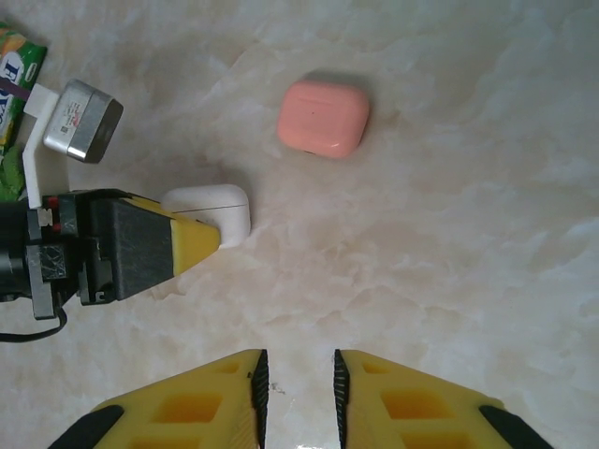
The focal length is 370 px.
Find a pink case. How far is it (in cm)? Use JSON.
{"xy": [323, 116], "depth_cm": 22.4}
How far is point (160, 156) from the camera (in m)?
0.322
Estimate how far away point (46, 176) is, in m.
0.207
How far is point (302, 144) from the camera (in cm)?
23.4
